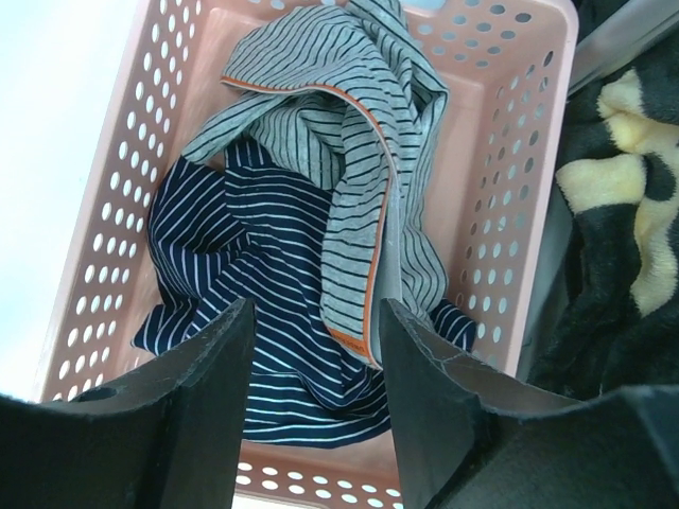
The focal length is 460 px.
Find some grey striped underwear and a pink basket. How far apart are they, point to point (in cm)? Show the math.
Grey striped underwear: at (377, 92), depth ~ 19.4 cm
Pink basket: at (499, 42), depth ~ 26.4 cm
Gap across the image ~ 9.6 cm
Depth gap = 26.4 - 19.4 = 7.0 cm
Distance = sqrt(gap across the image**2 + depth gap**2) = sqrt(9.6**2 + 7.0**2) = 11.9 cm
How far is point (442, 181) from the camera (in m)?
0.302
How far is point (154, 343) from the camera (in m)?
0.235
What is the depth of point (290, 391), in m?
0.230
